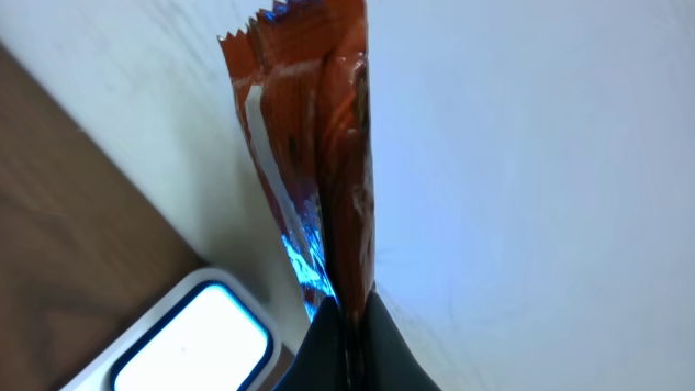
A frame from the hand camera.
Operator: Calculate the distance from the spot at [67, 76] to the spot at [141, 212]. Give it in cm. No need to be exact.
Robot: approximately 11 cm
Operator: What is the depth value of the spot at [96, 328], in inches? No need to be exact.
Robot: approximately 10 in
